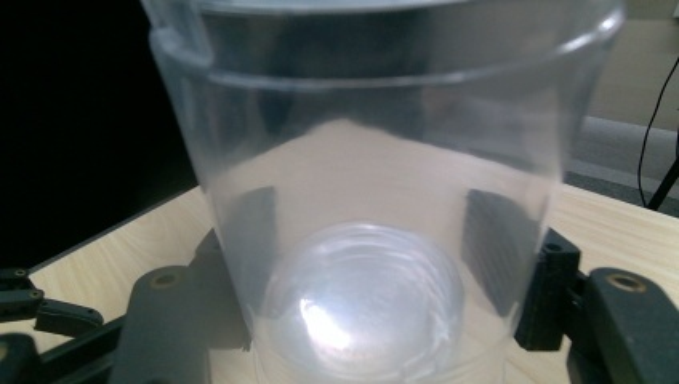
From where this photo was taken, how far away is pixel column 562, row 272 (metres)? 0.072 metres
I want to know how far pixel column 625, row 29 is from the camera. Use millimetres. 1211 millimetres
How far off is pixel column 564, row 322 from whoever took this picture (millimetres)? 74 millimetres
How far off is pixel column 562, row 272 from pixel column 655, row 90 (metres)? 1.622 metres
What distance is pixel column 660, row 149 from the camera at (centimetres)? 126.5 centimetres
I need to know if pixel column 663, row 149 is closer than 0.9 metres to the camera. no
